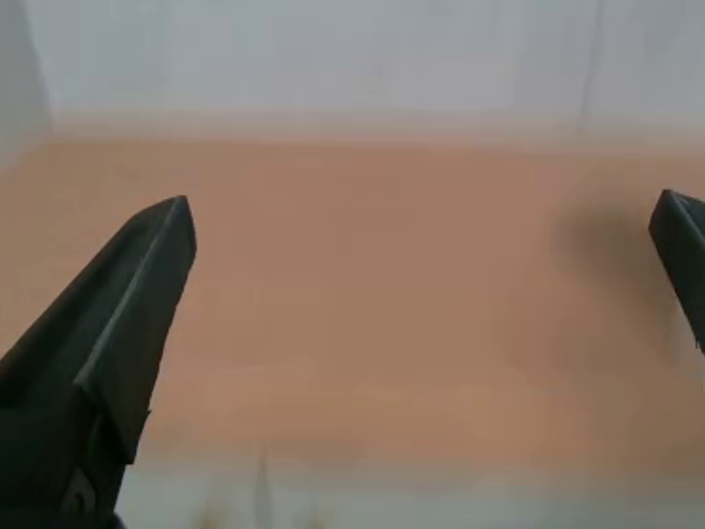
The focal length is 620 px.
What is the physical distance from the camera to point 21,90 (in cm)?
88.7

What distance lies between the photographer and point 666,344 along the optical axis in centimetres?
49.7

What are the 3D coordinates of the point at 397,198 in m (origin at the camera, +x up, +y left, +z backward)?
(0.081, -0.055, -0.743)

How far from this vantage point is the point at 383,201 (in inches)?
29.03

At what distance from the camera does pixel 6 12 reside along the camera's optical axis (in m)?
0.84

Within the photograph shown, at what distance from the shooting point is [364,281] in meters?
0.58

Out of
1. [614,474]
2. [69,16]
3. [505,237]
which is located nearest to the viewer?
[614,474]

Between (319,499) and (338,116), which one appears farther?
(338,116)

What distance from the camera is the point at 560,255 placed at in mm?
624

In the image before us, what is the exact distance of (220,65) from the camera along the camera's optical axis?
88.3cm

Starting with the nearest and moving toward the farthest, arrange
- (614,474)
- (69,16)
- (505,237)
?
(614,474)
(505,237)
(69,16)

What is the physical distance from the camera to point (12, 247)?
2.099 feet

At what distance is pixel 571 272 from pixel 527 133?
1.223 feet

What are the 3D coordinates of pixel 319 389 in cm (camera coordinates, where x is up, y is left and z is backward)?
(-9.0, 2.3, -45.6)

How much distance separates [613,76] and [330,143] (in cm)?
41.7

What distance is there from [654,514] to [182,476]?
314 mm

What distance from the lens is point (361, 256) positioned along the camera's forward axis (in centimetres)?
62.4

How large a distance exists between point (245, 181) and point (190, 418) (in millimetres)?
414

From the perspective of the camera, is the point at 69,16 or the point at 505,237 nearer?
the point at 505,237

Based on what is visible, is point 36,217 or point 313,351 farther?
point 36,217

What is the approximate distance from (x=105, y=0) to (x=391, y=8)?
1.290ft

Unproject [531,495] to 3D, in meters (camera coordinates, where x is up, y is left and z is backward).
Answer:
(-0.147, -0.114, -0.391)

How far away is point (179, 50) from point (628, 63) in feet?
2.09
